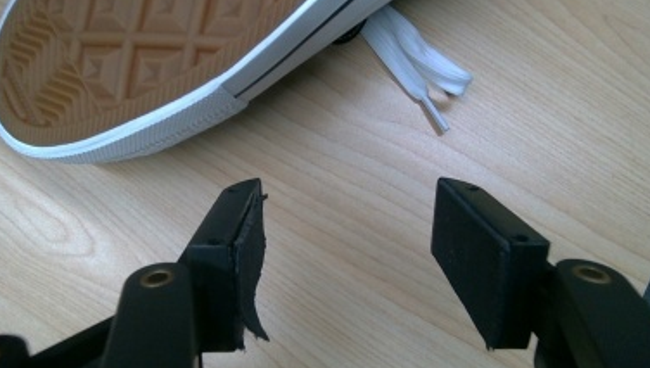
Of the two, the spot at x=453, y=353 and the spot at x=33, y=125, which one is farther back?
The spot at x=453, y=353

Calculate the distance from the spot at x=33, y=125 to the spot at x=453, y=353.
8 inches

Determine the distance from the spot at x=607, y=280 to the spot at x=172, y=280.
3 inches

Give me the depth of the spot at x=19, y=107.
6 inches

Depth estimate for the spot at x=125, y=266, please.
7 inches

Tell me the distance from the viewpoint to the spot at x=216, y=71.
5 inches

